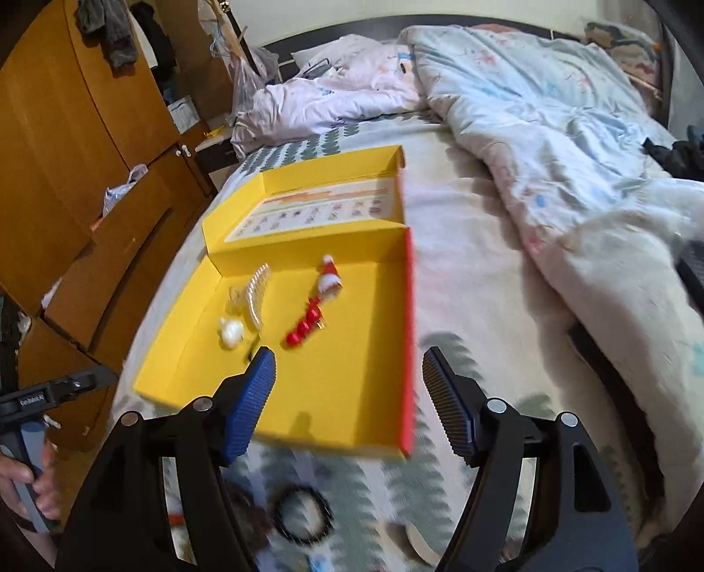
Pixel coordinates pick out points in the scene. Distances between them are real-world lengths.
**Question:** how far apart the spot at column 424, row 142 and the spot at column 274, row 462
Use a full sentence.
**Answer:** The distance from the spot at column 424, row 142 to the spot at column 274, row 462 is 69.1 cm.

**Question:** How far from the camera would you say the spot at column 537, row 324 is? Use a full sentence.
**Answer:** The spot at column 537, row 324 lies at roughly 25.0 cm from the camera.

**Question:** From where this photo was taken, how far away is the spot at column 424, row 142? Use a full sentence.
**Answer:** The distance between the lens and the spot at column 424, row 142 is 59.0 cm.

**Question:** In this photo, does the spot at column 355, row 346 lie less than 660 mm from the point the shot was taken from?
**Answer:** Yep.

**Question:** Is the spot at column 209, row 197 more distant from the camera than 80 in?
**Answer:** Nope.

